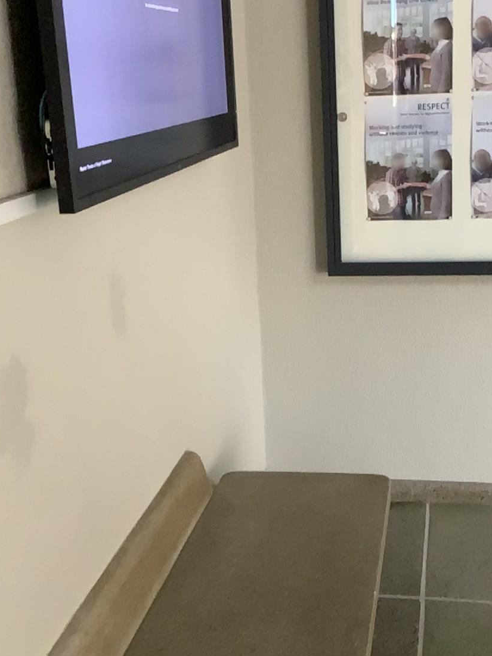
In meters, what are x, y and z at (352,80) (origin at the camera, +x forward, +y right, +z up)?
(3.20, 0.36, 0.84)

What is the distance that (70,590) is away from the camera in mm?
1886

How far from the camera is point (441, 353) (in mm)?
3428

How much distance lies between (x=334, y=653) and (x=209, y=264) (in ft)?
4.14

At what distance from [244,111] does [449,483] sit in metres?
1.56

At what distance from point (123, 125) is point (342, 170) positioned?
153cm

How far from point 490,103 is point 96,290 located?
1.74m

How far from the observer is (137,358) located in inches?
88.7

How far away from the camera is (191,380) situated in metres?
2.67

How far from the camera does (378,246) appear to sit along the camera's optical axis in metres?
3.36

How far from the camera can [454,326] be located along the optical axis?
134 inches

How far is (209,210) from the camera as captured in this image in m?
2.82

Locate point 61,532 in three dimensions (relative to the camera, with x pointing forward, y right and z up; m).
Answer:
(1.83, -0.34, -0.38)

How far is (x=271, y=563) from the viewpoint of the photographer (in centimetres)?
229

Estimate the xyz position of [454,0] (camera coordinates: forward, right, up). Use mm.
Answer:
(3073, 689, 1084)

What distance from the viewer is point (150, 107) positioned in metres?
2.01
